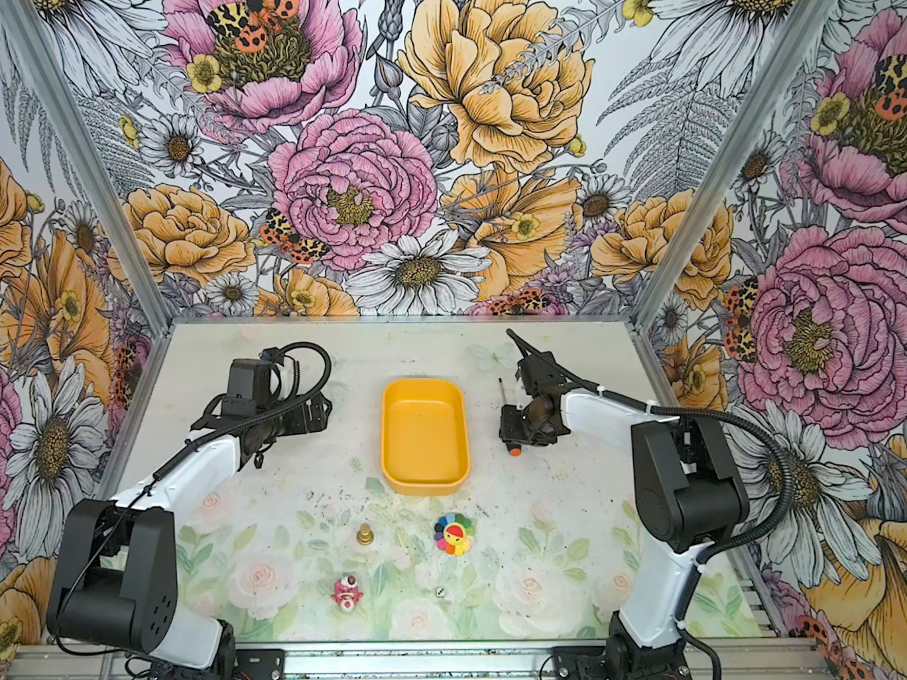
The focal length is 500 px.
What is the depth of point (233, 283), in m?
1.20
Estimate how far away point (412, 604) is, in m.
0.83
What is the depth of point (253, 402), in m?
0.71
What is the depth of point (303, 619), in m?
0.81
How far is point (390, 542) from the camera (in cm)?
88.7
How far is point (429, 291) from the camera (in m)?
1.22
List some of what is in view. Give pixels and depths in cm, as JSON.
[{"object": "pink white small toy", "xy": [346, 594], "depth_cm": 78.8}, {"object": "multicolour round toy", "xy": [454, 535], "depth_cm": 88.3}]
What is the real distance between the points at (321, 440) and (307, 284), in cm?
39.0
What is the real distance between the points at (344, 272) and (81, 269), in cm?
53.1
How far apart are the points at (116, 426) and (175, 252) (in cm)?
40.1
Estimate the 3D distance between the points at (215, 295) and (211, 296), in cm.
1.2
